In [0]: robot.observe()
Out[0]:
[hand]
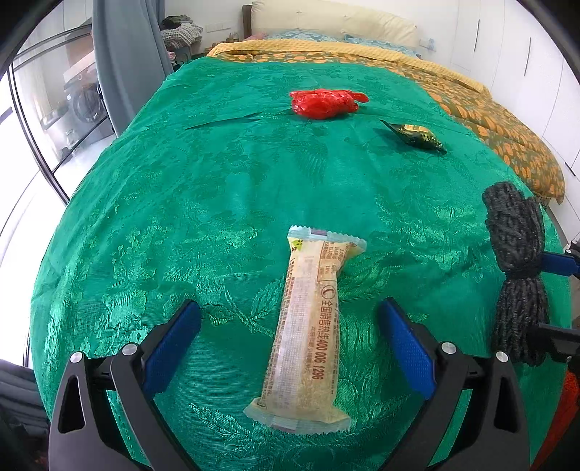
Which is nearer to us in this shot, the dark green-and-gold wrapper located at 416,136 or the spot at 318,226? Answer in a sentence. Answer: That's the spot at 318,226.
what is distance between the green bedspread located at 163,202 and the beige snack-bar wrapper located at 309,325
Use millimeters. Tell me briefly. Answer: ~152 millimeters
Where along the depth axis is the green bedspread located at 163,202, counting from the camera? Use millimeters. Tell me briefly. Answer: About 161 millimeters.
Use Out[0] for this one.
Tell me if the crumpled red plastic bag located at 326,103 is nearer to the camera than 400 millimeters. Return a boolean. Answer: true
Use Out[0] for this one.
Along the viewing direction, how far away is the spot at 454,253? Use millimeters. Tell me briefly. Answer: Approximately 130 millimeters.
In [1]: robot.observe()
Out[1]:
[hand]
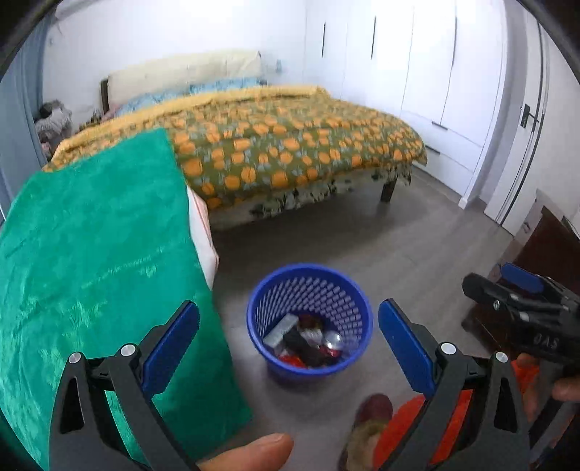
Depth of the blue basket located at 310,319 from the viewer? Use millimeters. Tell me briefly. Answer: Depth: 616 millimeters.
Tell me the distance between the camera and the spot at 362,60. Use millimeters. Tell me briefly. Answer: Approximately 1517 millimeters.
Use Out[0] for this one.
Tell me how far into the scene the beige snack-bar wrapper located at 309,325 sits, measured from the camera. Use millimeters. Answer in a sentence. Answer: The beige snack-bar wrapper located at 309,325 sits about 84 millimeters away.
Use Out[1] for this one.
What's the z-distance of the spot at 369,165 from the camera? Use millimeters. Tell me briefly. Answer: 758 millimeters.
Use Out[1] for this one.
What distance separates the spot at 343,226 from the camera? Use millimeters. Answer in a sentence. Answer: It's about 1040 millimeters away.
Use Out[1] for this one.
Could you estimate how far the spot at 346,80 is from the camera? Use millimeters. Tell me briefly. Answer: 1808 millimeters.
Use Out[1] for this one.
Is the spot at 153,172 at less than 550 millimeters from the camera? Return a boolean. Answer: true
